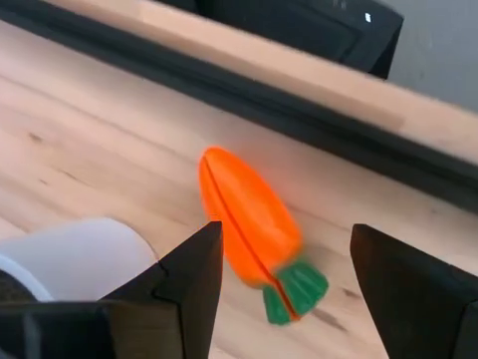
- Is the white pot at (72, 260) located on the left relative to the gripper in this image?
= Yep
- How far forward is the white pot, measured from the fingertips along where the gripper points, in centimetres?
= 4
